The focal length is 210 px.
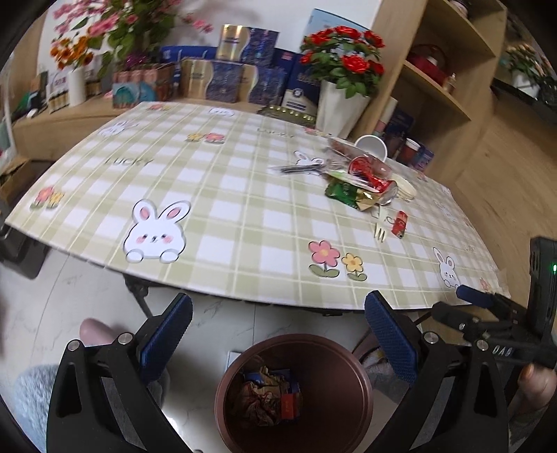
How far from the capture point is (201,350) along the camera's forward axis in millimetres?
549

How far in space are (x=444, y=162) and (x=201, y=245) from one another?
3.257ft

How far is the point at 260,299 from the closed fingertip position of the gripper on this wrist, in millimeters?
70

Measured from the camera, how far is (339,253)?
0.862 feet

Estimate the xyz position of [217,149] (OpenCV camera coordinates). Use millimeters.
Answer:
(-110, -150, 362)

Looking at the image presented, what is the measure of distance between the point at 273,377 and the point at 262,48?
1015mm

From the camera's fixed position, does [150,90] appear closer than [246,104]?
Yes

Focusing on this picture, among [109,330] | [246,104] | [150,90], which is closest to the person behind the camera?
[109,330]

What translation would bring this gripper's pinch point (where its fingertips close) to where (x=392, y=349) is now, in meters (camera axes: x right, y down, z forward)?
(0.049, 0.015, -0.060)

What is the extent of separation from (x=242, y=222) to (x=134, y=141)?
0.963 feet

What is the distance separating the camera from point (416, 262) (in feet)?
0.973

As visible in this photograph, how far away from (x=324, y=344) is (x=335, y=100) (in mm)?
676

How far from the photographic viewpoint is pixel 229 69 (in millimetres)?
608

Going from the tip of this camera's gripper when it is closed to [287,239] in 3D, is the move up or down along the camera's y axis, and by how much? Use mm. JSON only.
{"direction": "up", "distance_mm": 25}

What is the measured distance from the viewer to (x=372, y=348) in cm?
55.3

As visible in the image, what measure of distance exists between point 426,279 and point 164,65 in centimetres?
93.2

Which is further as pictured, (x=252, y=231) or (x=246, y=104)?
(x=246, y=104)

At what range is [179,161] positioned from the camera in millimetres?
309

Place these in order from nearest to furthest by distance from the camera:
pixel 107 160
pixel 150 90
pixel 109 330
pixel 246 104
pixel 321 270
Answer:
pixel 321 270 → pixel 107 160 → pixel 109 330 → pixel 150 90 → pixel 246 104

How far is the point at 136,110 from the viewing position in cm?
43.6

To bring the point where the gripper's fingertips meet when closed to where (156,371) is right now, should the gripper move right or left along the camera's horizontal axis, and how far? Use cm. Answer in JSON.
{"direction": "left", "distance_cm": 4.6}

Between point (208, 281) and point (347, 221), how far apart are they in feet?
0.724

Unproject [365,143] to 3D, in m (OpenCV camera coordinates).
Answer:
(0.225, -0.226, 0.483)

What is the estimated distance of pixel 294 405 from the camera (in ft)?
1.043

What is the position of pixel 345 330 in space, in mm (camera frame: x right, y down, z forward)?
(258, 372, 719)

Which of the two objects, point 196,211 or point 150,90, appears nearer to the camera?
point 196,211

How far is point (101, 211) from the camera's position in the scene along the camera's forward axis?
201mm
